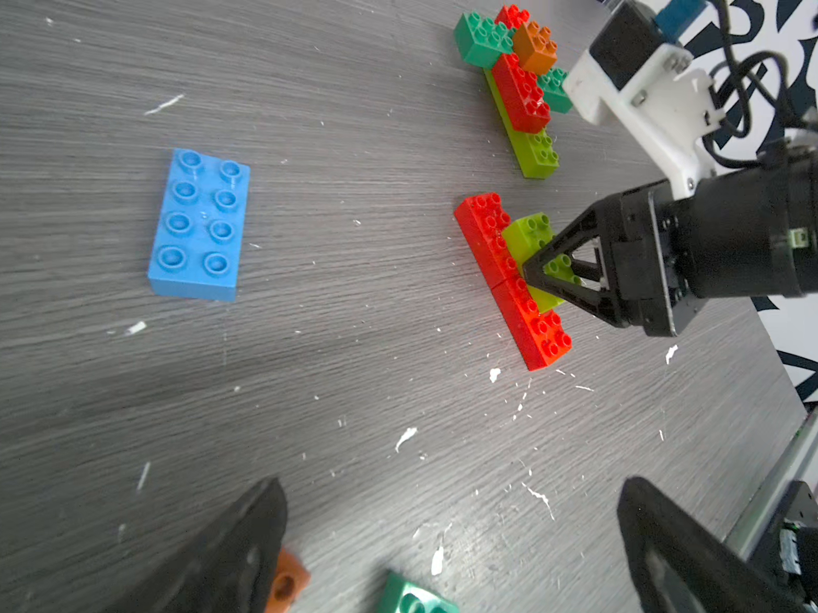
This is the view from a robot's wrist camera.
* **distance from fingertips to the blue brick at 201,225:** 6.2 inches
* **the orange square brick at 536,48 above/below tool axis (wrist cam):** Up by 5.3 inches
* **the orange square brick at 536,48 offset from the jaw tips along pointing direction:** 12.3 inches
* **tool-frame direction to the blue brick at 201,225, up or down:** Up
